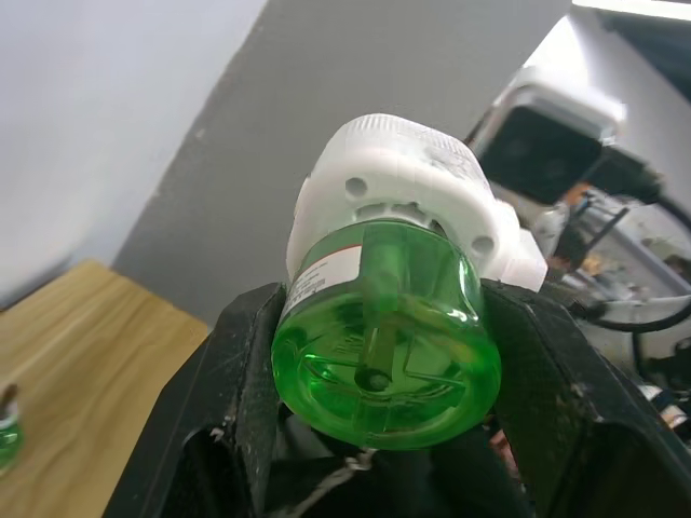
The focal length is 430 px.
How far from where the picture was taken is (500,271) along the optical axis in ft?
0.365

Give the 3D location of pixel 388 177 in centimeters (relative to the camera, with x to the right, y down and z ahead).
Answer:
(1.1, -1.8, 10.1)

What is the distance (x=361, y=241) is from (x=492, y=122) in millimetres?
125

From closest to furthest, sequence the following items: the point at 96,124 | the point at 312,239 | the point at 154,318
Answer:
the point at 312,239 → the point at 96,124 → the point at 154,318

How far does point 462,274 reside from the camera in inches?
3.32

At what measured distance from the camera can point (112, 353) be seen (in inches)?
16.29

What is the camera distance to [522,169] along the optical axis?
0.184 meters

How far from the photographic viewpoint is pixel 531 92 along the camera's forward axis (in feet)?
0.554

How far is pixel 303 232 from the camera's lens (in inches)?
4.35

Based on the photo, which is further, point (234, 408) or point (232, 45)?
point (232, 45)

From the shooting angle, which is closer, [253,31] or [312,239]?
[312,239]

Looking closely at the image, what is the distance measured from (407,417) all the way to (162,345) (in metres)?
0.436

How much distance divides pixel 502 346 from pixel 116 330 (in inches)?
17.88

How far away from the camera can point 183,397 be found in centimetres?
6.2

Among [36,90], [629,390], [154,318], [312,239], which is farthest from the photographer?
[154,318]

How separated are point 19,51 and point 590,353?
0.300m

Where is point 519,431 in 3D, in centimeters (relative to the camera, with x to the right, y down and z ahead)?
(3.1, 3.1, 7.4)

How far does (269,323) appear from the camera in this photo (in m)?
0.081

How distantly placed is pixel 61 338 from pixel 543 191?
419 mm

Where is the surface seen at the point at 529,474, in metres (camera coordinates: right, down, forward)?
(0.031, 0.037, 0.071)

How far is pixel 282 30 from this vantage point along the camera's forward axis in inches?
22.88

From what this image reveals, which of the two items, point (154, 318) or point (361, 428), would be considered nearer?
point (361, 428)
